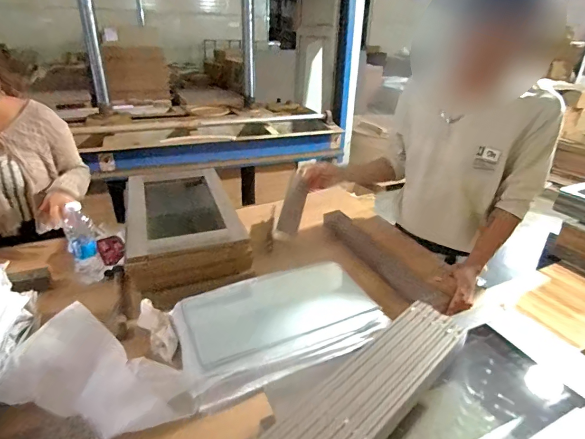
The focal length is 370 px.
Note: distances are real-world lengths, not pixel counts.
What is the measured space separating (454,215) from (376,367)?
2.025ft

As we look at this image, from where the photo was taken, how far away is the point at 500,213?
1.041 metres

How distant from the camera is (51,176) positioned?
1.248m

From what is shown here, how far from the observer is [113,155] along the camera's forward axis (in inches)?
84.56

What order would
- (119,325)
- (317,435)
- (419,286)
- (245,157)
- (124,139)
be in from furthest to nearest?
(245,157), (124,139), (419,286), (119,325), (317,435)

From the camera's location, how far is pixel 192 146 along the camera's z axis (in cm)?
242.6

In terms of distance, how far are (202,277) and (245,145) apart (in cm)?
175.5

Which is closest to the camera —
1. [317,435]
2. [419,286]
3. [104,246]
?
[317,435]

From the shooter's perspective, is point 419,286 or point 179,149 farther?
point 179,149

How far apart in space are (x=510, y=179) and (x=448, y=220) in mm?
195

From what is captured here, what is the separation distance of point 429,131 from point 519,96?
0.782 ft

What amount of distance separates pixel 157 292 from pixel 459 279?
75.8cm

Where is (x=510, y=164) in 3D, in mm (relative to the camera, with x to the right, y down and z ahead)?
(596, -152, 1014)

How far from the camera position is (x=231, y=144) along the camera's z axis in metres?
2.471

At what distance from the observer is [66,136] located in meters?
1.256

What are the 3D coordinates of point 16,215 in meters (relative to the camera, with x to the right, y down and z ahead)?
(-0.885, -0.011, 1.188)

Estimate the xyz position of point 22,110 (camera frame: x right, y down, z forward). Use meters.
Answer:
(-0.826, -0.333, 1.132)

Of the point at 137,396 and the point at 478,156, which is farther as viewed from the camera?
the point at 478,156

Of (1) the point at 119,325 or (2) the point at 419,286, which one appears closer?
(1) the point at 119,325

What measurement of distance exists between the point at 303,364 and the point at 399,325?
0.673ft

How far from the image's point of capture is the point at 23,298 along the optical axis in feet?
2.682

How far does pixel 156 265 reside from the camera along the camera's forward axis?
908mm

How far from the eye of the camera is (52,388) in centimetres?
69.6
